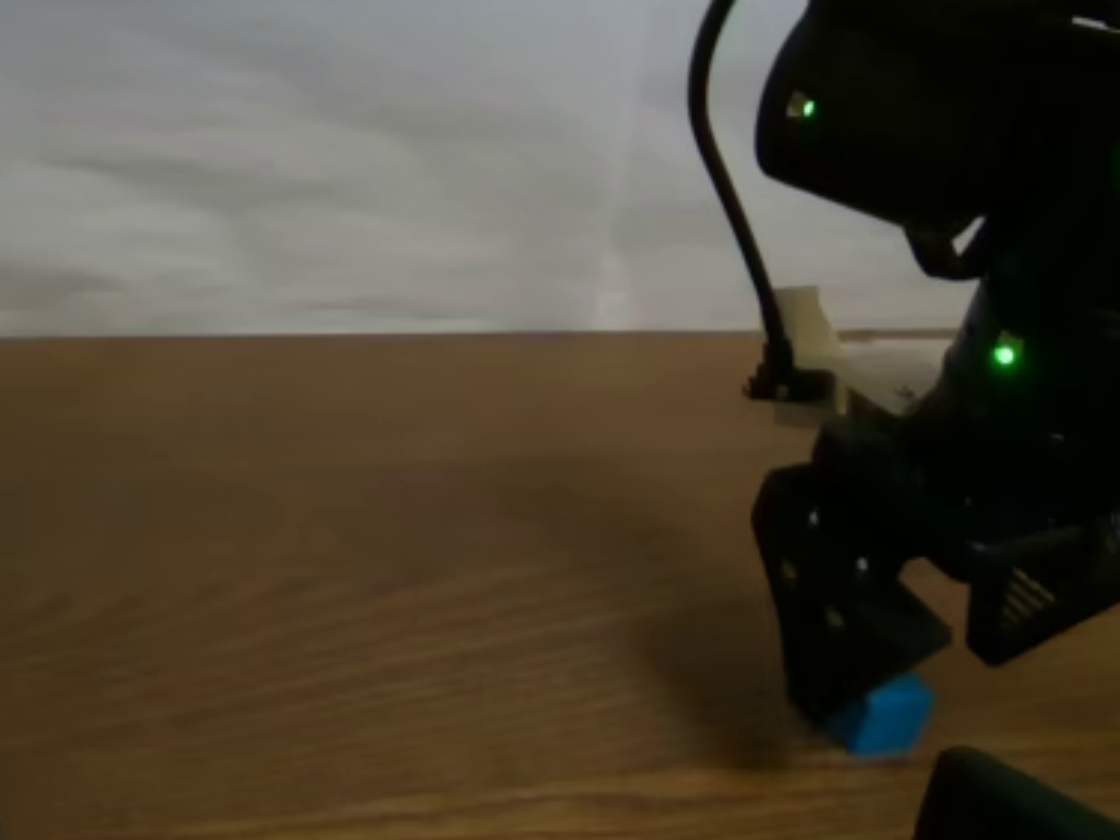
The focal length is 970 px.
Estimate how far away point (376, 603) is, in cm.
40.3
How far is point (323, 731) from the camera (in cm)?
34.1
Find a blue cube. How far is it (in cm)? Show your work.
Location: (883, 713)
Opposite edges: (850, 752), (927, 690)
Size in the image = √((927 - 850)² + (752 - 690)²) = 99 px
True size ≈ 3.5 cm
Depth = focal length × true size / size in the image = 970 × 3.5 / 99 = 34.3 cm
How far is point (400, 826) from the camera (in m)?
0.307
